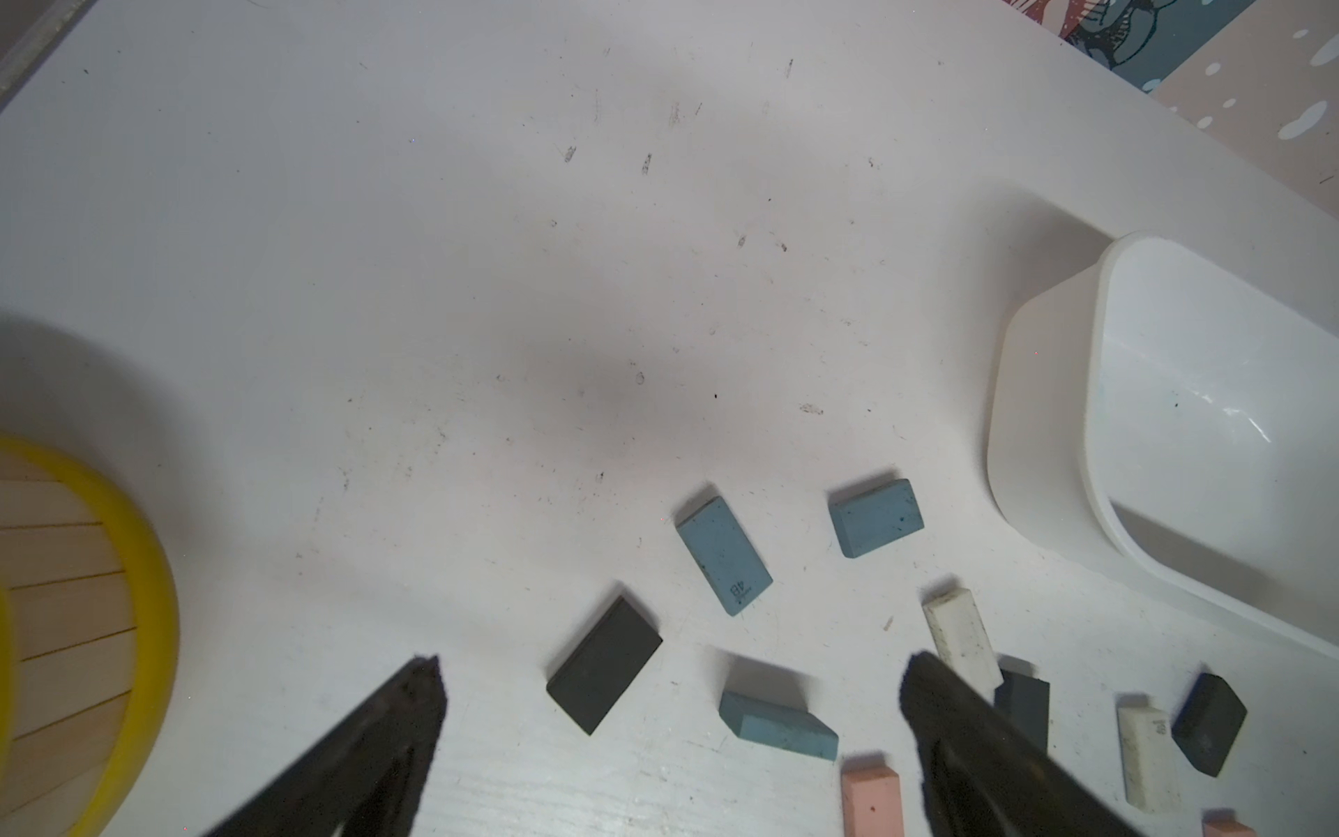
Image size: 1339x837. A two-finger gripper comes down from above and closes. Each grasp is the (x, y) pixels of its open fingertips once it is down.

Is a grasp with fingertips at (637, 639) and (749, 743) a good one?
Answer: No

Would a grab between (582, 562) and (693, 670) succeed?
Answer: Yes

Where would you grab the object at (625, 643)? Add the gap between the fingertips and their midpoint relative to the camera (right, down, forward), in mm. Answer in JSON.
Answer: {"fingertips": [[564, 617], [644, 702]], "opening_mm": 48, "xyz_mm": [-26, 100, 200]}

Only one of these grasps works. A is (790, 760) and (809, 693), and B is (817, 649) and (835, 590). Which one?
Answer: A

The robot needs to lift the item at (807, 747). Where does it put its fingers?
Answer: [[764, 762], [778, 678]]

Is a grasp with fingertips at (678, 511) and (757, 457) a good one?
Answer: No

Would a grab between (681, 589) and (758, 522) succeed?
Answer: Yes

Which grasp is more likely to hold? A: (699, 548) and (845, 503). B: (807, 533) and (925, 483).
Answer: B

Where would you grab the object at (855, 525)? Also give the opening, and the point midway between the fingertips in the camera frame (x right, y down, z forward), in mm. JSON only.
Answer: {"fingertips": [[856, 469], [888, 565]], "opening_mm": 48, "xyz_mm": [105, 51, 240]}

